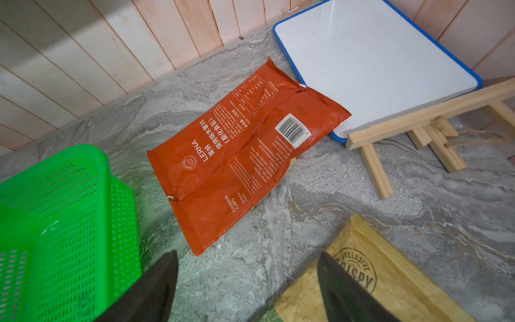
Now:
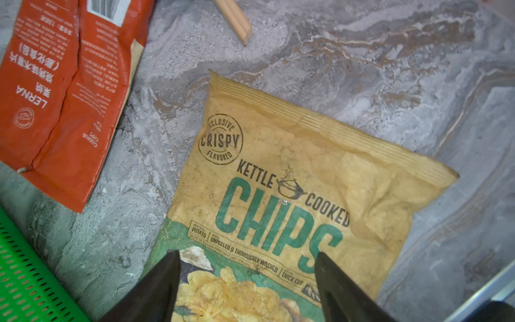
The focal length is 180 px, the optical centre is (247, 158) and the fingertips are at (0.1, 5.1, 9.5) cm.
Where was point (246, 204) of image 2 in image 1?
out of view
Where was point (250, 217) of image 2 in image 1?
out of view
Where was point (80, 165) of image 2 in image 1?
[213, 217]
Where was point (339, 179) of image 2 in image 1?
out of view
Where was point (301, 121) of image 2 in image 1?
[433, 297]
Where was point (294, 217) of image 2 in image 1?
out of view
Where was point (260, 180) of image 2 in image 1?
out of view
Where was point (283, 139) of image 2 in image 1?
[417, 307]
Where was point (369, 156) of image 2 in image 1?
out of view
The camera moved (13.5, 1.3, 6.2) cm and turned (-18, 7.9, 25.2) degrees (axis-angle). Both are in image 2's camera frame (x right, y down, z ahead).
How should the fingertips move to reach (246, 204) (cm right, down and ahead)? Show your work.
Match in image 1: out of view, so can't triangulate
Estimated depth ≈ 17.6 cm
Right of the camera ≈ -0.1 cm
Down from the camera ≈ 4.2 cm
From the fingertips = (right, down, depth) - fingertips = (-0.1, 4.2, 17.6) - (0.1, 5.1, 9.5) = (-0.2, -0.9, 8.1) cm
Is that point where the fingertips would close? no
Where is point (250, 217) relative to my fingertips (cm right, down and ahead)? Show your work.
Match in image 1: out of view, so can't triangulate
Estimated depth ≈ 17.7 cm
Right of the camera ≈ 0.3 cm
Down from the camera ≈ 5.4 cm
From the fingertips = (right, down, depth) - fingertips = (0.3, 5.4, 17.7) - (0.1, 5.1, 9.5) = (0.2, 0.3, 8.2) cm
Is that point where the fingertips would close? no
